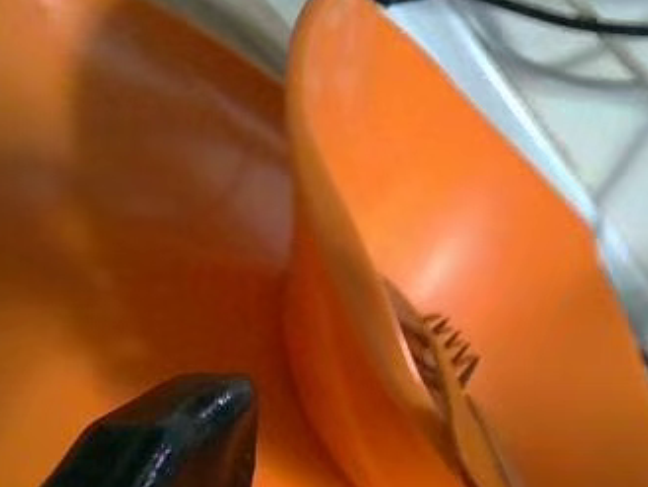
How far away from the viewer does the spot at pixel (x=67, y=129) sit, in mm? Approximately 202mm
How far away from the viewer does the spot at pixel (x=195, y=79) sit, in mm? Approximately 244mm
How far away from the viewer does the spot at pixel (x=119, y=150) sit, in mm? Approximately 212mm
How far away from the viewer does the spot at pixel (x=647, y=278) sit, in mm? Approximately 579mm
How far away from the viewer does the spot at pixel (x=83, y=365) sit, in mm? Approximately 169mm
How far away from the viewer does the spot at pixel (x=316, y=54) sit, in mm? Approximately 196mm
